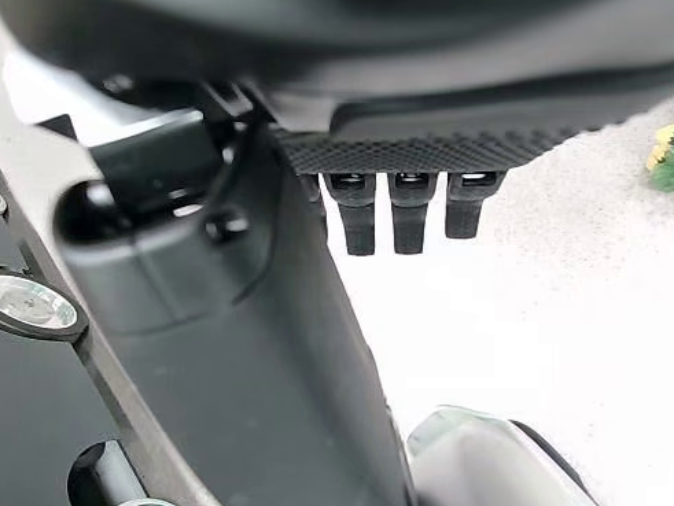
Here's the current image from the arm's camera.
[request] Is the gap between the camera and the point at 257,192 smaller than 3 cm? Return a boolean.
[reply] False
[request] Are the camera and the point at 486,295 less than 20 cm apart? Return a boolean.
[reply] False
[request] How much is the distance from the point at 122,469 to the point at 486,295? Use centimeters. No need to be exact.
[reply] 54 cm.
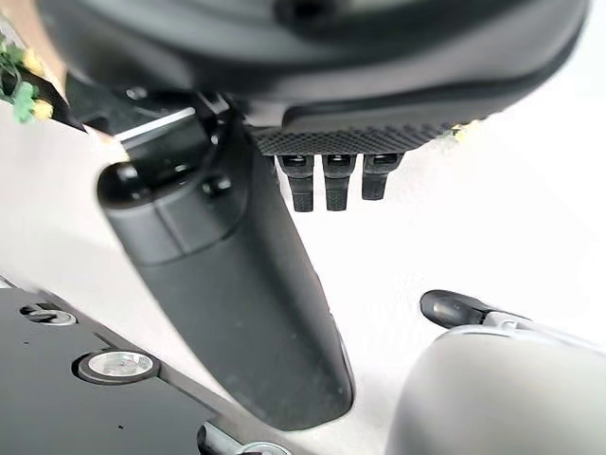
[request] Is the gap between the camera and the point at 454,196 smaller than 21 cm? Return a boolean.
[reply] False
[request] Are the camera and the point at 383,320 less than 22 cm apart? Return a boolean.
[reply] False
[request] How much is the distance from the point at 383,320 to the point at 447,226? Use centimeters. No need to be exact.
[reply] 21 cm.
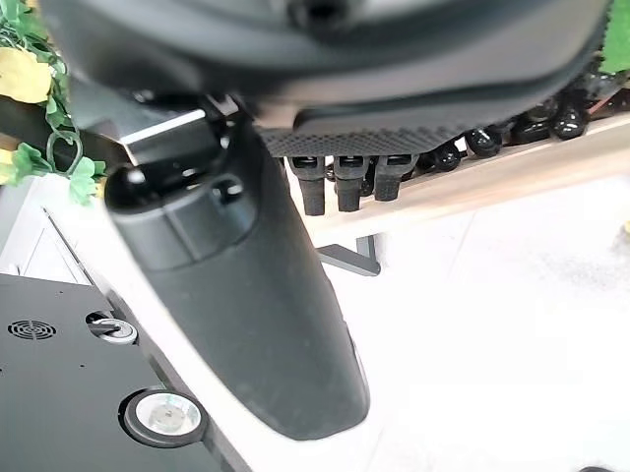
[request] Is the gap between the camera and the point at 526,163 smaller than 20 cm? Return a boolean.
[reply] True
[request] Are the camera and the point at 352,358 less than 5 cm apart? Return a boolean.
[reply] False
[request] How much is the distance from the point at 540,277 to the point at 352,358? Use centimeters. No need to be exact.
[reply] 45 cm.
